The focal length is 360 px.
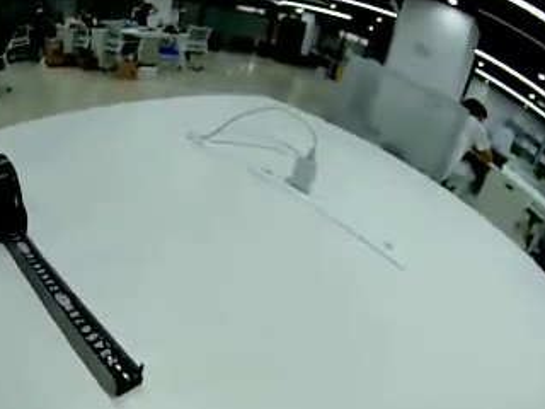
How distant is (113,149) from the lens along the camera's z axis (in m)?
0.56

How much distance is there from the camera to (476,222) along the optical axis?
0.86 metres

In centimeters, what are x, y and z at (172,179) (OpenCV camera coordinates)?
(-14.1, -3.9, 51.3)

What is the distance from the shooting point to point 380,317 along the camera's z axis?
381mm

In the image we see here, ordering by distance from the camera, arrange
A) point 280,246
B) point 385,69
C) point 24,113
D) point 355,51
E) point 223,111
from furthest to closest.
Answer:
point 355,51, point 24,113, point 385,69, point 223,111, point 280,246

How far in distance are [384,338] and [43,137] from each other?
24.85 inches

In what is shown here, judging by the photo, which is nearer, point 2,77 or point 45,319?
point 45,319

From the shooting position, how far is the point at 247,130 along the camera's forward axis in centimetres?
82.0

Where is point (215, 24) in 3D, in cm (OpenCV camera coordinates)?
(-67.9, -289.0, 519.2)

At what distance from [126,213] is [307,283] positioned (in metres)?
0.23

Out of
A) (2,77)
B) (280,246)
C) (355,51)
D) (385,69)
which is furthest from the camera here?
(355,51)

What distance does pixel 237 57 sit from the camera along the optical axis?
547.8 cm

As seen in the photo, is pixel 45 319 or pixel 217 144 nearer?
pixel 45 319

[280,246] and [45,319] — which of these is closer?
[45,319]

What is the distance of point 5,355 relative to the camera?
7.96 inches

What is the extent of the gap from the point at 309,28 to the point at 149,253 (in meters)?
5.96

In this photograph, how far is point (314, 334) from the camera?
32.6cm

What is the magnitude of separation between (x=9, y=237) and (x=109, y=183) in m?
0.17

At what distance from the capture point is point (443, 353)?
1.208ft

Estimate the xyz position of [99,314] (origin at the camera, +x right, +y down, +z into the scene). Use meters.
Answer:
(-0.145, 0.089, 0.267)

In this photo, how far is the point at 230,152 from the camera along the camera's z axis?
26.23 inches

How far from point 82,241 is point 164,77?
426.8cm

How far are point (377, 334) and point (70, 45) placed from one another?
4.82 metres
